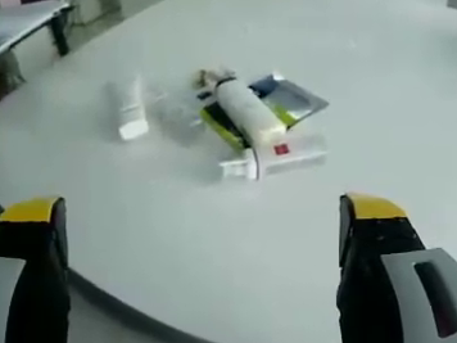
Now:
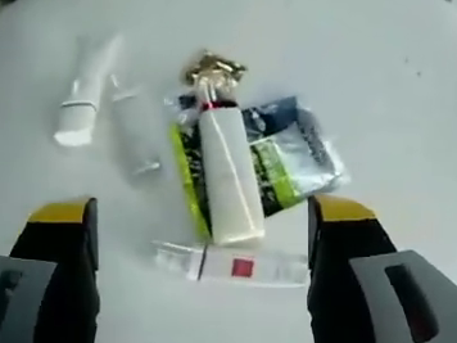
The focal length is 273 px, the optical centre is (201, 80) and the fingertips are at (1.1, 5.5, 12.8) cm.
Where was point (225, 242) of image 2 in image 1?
[263, 138]
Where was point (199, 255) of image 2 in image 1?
[252, 157]
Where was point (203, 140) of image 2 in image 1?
[222, 99]
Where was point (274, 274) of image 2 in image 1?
[304, 146]
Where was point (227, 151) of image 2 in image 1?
[241, 95]
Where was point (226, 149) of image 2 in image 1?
[240, 94]
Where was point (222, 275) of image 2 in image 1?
[271, 158]
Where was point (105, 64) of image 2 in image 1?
[137, 88]
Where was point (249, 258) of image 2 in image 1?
[283, 143]
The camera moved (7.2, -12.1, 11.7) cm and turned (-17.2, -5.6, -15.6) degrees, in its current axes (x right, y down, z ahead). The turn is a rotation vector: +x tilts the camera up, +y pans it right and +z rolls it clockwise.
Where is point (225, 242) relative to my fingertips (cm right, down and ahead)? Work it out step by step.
In image 1: (263, 138)
Lens distortion: too large to triangulate
Estimated depth ≈ 17.4 cm
Right of the camera ≈ 1.8 cm
Down from the camera ≈ 11.8 cm
From the fingertips = (right, down, depth) − fingertips = (1.8, 11.8, 17.4) − (1.1, 5.5, 12.8) = (0.7, 6.3, 4.6) cm
Would the fingertips close on that exact spot? no
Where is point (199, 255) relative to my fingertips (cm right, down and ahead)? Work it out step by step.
In image 1: (252, 157)
Lens distortion: too large to triangulate
Estimated depth ≈ 17.0 cm
Right of the camera ≈ -0.1 cm
Down from the camera ≈ 12.8 cm
From the fingertips = (right, down, depth) − fingertips = (-0.1, 12.8, 17.0) − (1.1, 5.5, 12.8) = (-1.2, 7.3, 4.2) cm
Would the fingertips close on that exact spot? no
